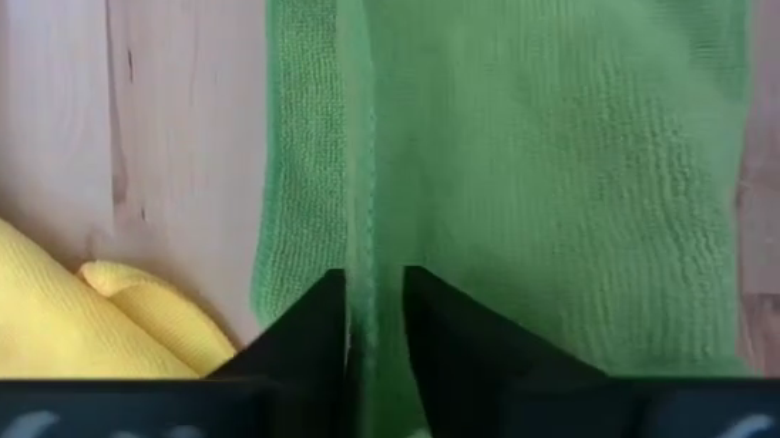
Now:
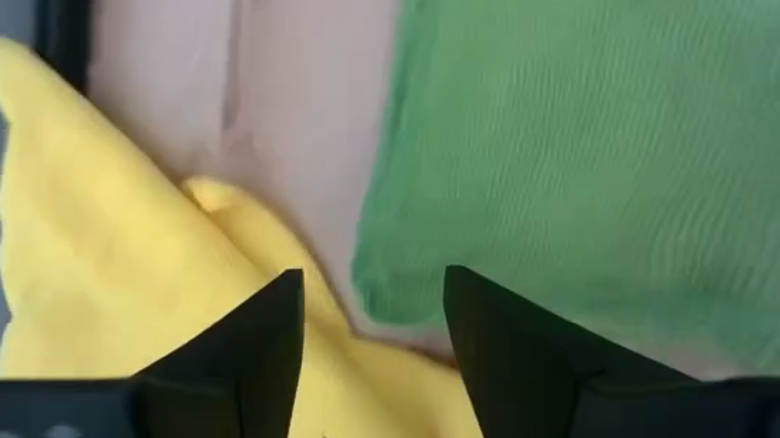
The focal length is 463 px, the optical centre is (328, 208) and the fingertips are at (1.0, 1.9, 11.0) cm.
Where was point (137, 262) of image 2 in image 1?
[38, 360]
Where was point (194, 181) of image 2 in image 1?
[88, 267]
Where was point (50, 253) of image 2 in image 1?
out of view
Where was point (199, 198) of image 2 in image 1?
[95, 283]
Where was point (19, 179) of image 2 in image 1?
out of view
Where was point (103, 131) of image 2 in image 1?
out of view
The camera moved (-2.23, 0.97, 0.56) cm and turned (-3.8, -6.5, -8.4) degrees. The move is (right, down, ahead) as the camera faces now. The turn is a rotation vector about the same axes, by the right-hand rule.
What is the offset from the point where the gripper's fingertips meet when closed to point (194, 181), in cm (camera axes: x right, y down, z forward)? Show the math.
Match in image 1: (88, 267)
Lens distortion: small
Without the rotation = (88, 267) rotated by (3.8, 6.5, 8.4) degrees = (148, 204)
Parallax in x = 148 - 194 = -46 px
Pixels from centre = 148 - 328 = -180 px
Depth = (focal length * move right - pixels from centre * move ahead) / parallax = (463 * (-2.23) - (-180) * 0.56) / (-46) = (-1032.49 - (-100.8)) / (-46) = -931.69 / (-46) = 20.3 cm
Right of the camera = (x - centre x) * depth / focal length = (194 - 328) * 20.3 / 463 = -5.9 cm
Down from the camera = (y - centre y) * depth / focal length = (181 - 208) * 20.3 / 463 = -1.2 cm
From the fingertips = (right, down, depth) - fingertips = (-5.9, -1.2, 20.3) - (1.0, 1.9, 11.0) = (-6.9, -3.1, 9.3) cm
Between the fingers? no
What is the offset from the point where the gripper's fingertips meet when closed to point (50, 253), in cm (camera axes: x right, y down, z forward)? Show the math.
Match in image 1: out of view, so can't triangulate
Depth ~ 22.3 cm
Right of the camera ~ -13.6 cm
Down from the camera ~ 2.2 cm
From the fingertips = (right, down, depth) - fingertips = (-13.6, 2.2, 22.3) - (1.0, 1.9, 11.0) = (-14.6, 0.3, 11.3) cm
Between the fingers? no
